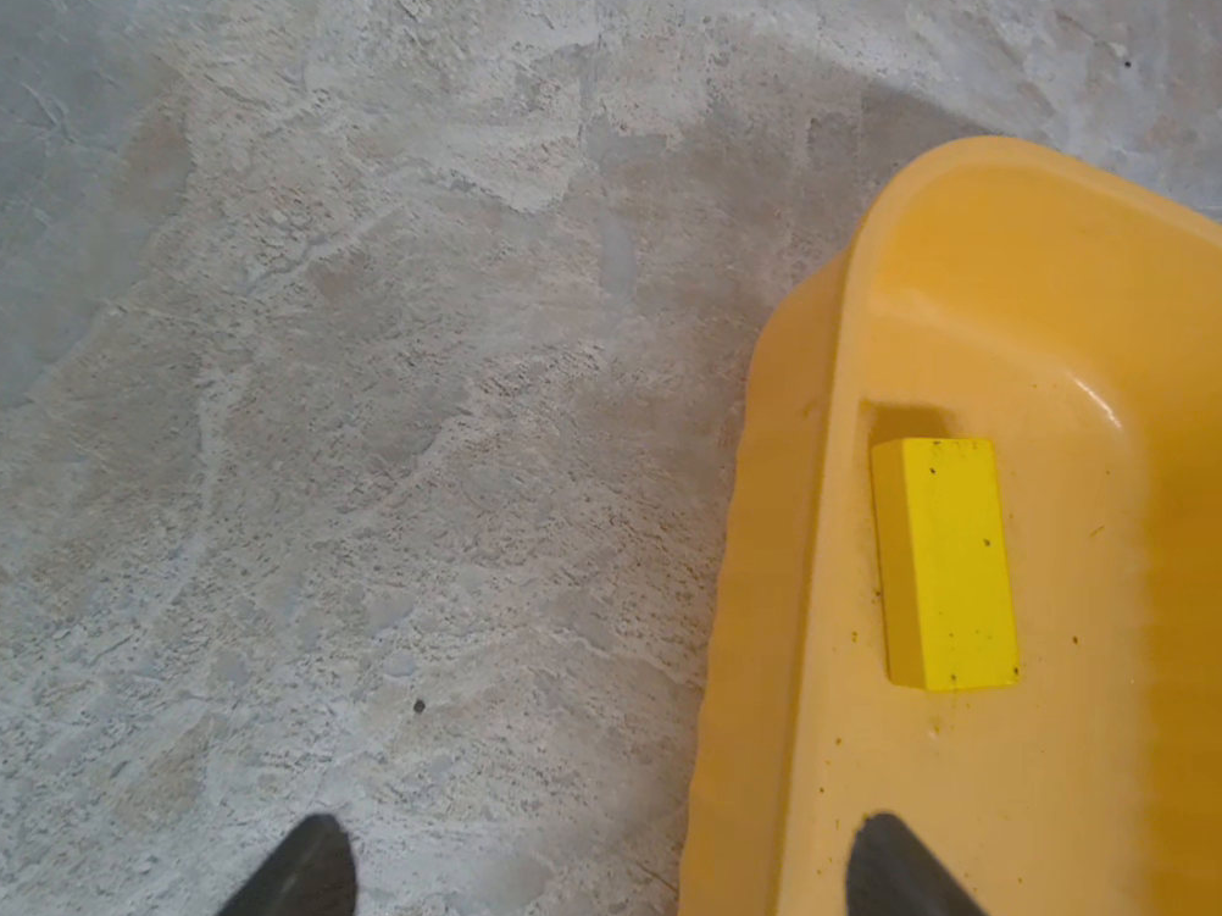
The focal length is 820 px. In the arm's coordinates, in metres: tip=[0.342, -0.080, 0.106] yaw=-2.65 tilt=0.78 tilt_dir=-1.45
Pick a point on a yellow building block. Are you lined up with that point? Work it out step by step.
Yellow building block: pixel (942, 559)
Where the gripper would land if lowered straight down: (462, 724)
Gap right in the image ≈ 0.117 m
Gap up in the image ≈ 0.034 m
Image right, in the arm's axes = (cos(yaw), sin(yaw)) = (cos(-2.65), sin(-2.65)) = (-0.882, -0.472)
Image up, in the arm's axes = (-sin(yaw), cos(yaw)) = (0.472, -0.882)
Move = gap right * image right + gap up * image up = 0.117 * (-0.882, -0.472) + 0.034 * (0.472, -0.882) = (-0.087, -0.085) m
New position = tip + move = (0.342, -0.080) + (-0.087, -0.085) = (0.255, -0.165) m
Length of the move = sqrt((-0.087)^2 + (-0.085)^2) = 0.122 m
Lined up (within 0.02 m)? 0.122 >= 0.02, so no
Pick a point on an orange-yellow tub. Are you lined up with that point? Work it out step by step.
Orange-yellow tub: pixel (1168, 803)
Where the gripper would land if lowered straight down: (462, 724)
Gap right in the image ≈ 0.190 m
Gap up in the image ≈ -0.026 m
Image right, in the arm's axes = (cos(yaw), sin(yaw)) = (cos(-2.65), sin(-2.65)) = (-0.882, -0.472)
Image up, in the arm's axes = (-sin(yaw), cos(yaw)) = (0.472, -0.882)
Move = gap right * image right + gap up * image up = 0.190 * (-0.882, -0.472) + (-0.026) * (0.472, -0.882) = (-0.180, -0.067) m
New position = tip + move = (0.342, -0.080) + (-0.180, -0.067) = (0.162, -0.147) m
Length of the move = sqrt((-0.180)^2 + (-0.067)^2) = 0.192 m
Lined up (within 0.02 m)? 0.192 >= 0.02, so no
